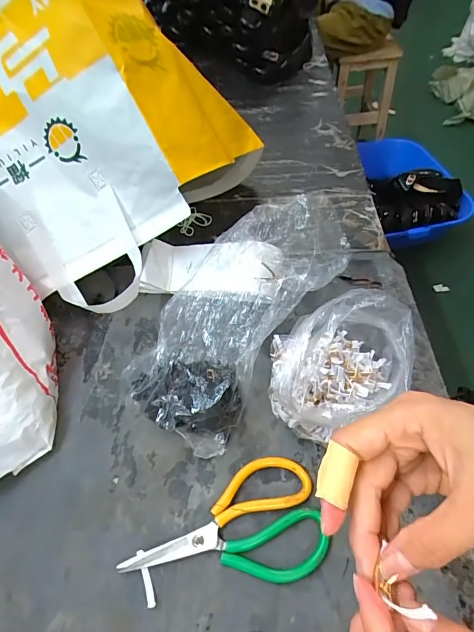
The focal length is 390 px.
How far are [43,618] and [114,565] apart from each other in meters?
0.072

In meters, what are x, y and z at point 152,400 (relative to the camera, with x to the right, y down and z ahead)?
(-0.093, 0.092, 0.428)

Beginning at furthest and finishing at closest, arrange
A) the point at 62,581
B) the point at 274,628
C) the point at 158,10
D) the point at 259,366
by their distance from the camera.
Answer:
the point at 158,10 > the point at 259,366 > the point at 62,581 > the point at 274,628

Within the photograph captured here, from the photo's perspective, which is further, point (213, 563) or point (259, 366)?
point (259, 366)

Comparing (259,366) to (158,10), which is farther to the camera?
(158,10)

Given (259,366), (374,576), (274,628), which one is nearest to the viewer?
(374,576)

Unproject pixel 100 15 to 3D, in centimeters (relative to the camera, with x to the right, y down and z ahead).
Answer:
(-15.9, -34.9, 45.6)

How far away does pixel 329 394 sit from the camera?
39.5cm

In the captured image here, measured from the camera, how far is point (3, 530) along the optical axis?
403mm

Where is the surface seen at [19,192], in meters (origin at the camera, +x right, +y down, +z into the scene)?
(-0.287, -0.162, 0.515)

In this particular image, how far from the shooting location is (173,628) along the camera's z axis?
34.4 centimetres

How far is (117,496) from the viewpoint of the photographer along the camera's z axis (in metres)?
0.412

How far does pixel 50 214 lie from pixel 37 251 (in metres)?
0.052

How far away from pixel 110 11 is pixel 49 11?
6.9cm

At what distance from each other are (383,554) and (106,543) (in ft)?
0.996

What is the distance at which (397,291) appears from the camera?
1.722ft

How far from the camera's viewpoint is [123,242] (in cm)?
51.3

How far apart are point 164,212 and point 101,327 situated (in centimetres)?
17.9

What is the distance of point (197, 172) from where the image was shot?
0.495 metres

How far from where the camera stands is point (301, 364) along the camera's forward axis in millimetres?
372

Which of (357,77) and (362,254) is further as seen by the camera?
(357,77)

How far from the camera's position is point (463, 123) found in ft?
6.246

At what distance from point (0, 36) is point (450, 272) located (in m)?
1.555
